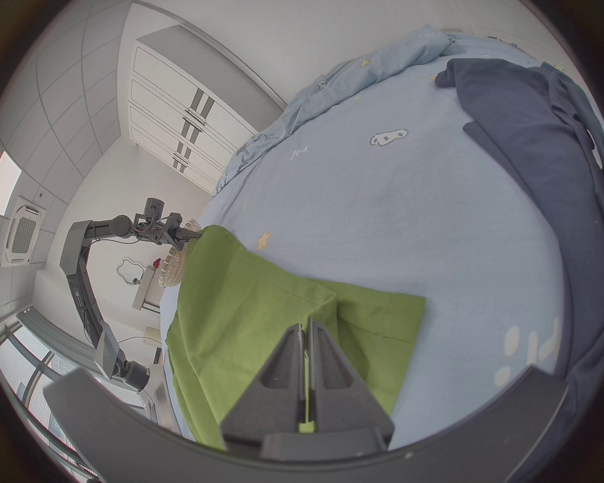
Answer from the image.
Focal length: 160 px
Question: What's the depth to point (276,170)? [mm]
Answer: Seen from the camera, point (276,170) lies at a depth of 397 millimetres.

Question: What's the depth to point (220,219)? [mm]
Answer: Seen from the camera, point (220,219) lies at a depth of 562 millimetres.

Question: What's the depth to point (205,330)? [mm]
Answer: Seen from the camera, point (205,330) lies at a depth of 173 millimetres.

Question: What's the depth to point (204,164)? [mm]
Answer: Seen from the camera, point (204,164) lies at a depth of 1673 millimetres.

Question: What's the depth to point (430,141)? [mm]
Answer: Seen from the camera, point (430,141) lies at a depth of 129 millimetres.

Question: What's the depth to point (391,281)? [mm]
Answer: Seen from the camera, point (391,281) lies at a depth of 105 millimetres.

